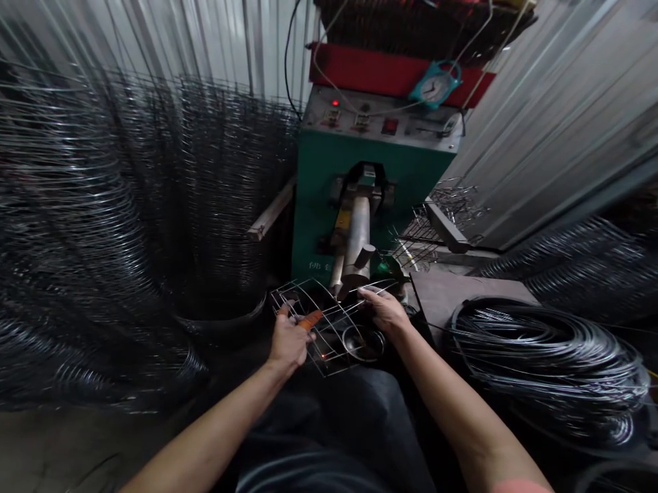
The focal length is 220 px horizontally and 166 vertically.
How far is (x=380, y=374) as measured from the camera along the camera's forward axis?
18.09 inches

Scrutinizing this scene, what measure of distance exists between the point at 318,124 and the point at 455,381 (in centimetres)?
64.6

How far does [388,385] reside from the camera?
443 millimetres

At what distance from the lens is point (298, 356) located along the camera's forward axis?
32.0 centimetres

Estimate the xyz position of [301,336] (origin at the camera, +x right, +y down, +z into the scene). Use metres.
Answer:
(-0.044, 0.185, 0.331)

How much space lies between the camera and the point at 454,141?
18.98 inches

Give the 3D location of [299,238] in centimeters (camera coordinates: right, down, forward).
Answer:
(-10.5, -3.4, 76.5)

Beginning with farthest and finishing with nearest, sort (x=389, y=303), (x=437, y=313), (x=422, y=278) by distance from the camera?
(x=422, y=278) > (x=437, y=313) > (x=389, y=303)

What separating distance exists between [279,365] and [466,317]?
0.542m

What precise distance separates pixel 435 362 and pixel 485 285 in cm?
66.0

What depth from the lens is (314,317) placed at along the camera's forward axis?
36.3 cm

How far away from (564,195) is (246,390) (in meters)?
1.801

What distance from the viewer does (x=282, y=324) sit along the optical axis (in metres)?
0.358

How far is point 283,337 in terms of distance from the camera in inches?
13.02

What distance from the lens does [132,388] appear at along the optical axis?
69.0 centimetres

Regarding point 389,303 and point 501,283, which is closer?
point 389,303

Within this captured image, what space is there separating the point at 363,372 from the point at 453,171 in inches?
46.37

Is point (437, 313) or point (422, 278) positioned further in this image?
point (422, 278)

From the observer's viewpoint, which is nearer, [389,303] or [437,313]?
[389,303]

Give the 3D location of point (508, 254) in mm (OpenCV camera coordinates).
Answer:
(1032, 65, 1273)

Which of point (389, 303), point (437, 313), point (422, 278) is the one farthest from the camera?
point (422, 278)

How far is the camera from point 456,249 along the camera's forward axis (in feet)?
1.366

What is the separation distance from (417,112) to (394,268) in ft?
2.348
